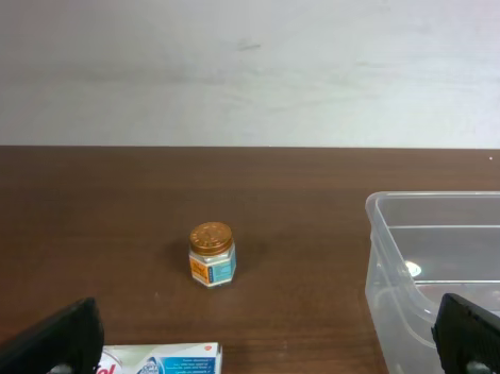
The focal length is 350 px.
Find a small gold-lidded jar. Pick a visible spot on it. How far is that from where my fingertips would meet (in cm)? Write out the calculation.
Where the fingertips would meet: at (269, 314), depth ~ 9.5 cm
Small gold-lidded jar: at (213, 248), depth ~ 31.8 cm
Forward = object depth - fingertip depth = 31.8 - 9.5 = 22.3 cm
Right of the fingertips ~ -5.4 cm
Down from the fingertips ~ 1.8 cm
Total distance = sqrt(forward**2 + right**2 + down**2) = sqrt(22.3**2 + (-5.4)**2 + 1.8**2) = 23.0 cm
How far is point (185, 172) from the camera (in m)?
0.55
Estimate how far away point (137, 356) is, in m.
0.23
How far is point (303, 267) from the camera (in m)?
0.36
